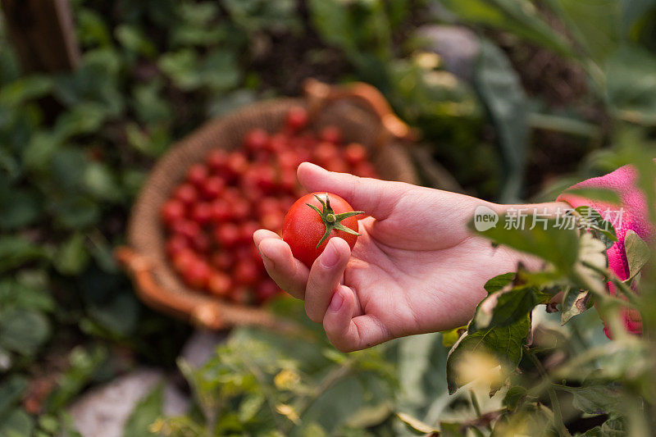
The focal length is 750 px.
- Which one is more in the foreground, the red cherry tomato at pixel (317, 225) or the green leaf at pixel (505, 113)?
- The red cherry tomato is in front.
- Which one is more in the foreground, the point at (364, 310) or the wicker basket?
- The point at (364, 310) is in front.
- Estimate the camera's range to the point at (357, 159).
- Approximately 73.7 cm.
